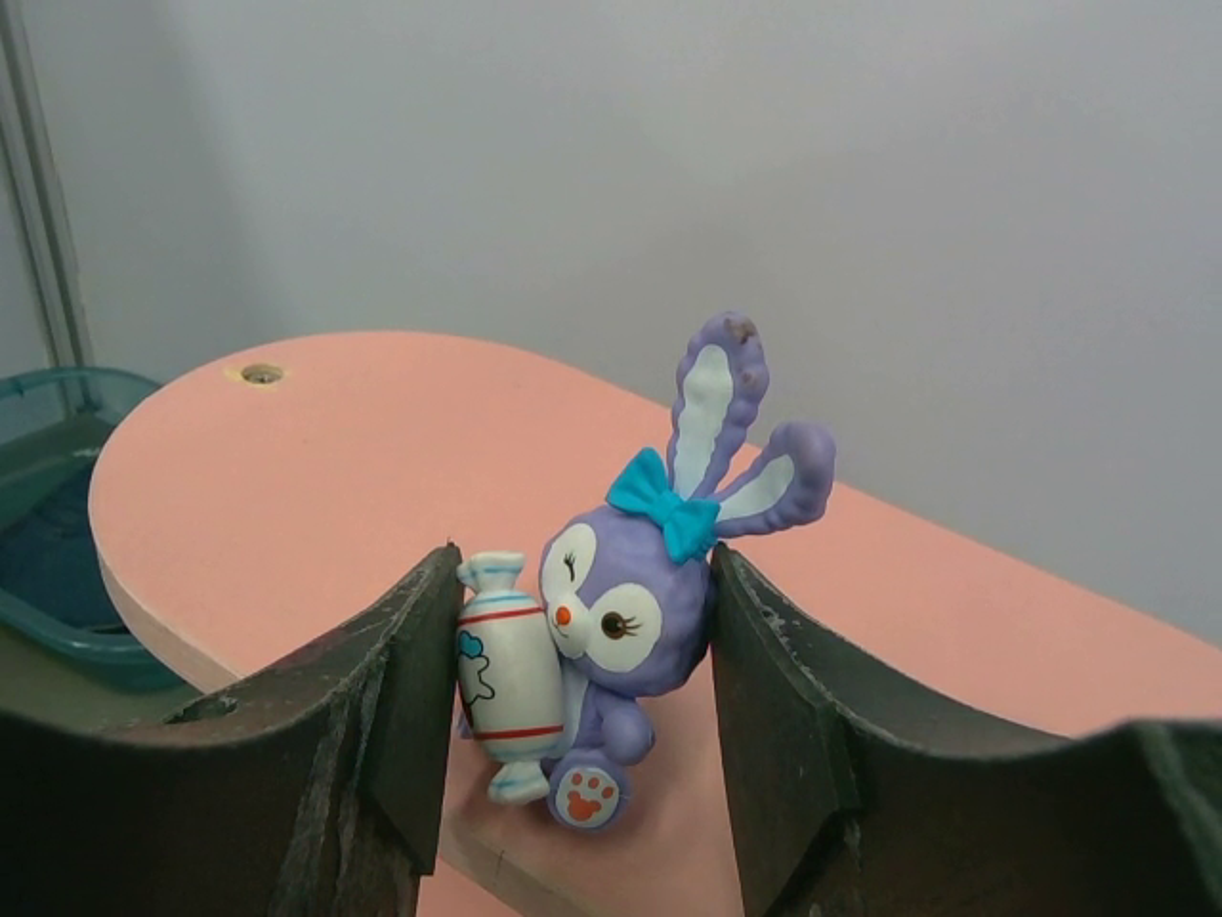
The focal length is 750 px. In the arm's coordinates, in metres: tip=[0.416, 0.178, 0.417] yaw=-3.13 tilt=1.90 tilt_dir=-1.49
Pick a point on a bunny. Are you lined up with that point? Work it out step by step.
Bunny: at (640, 614)
Spot straight below the gripper: (592, 566)
Gap right in the image ≈ 0.006 m
Gap up in the image ≈ -0.024 m
Image right, in the arm's axes = (cos(yaw), sin(yaw)) = (cos(-3.13), sin(-3.13)) = (-1.000, -0.012)
Image up, in the arm's axes = (-sin(yaw), cos(yaw)) = (0.012, -1.000)
Move = gap right × image right + gap up × image up = 0.006 × (-1.000, -0.012) + (-0.024) × (0.012, -1.000) = (-0.006, 0.024) m
Target = tip + move = (0.416, 0.178) + (-0.006, 0.024) = (0.410, 0.202) m
Length of the move = √((-0.006)² + 0.024²) = 0.025 m
Lined up (within 0.02 m)? 0.025 ≥ 0.02, so no
